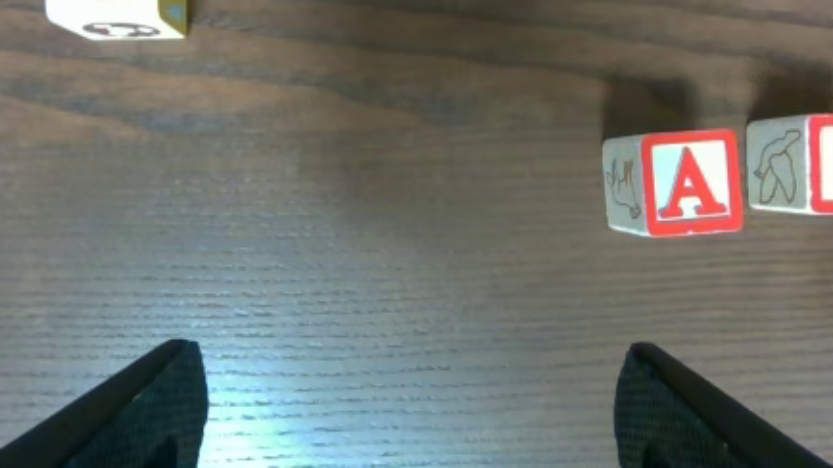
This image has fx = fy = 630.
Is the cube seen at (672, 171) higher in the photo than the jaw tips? yes
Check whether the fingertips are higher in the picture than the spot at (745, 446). yes
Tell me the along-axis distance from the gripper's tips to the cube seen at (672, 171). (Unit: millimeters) 89 millimeters
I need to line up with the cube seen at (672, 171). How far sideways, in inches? right by 3.0 inches
